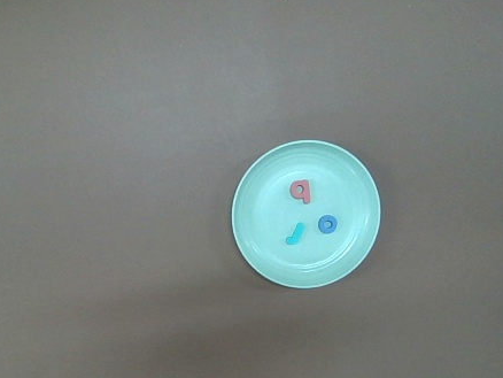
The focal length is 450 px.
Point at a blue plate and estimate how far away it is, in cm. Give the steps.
Position in the image: (307, 200)
Edge pixels: (253, 267), (359, 161)
Span in the image = sqrt((359 - 253)^2 + (267 - 161)^2) = 150 px
True span: about 19.7 cm
Distance from the camera = focal length * true span / span in the image = 450 * 19.7 / 150 = 59.1 cm
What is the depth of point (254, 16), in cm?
58.3
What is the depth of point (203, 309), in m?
0.640
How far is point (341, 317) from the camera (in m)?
0.637
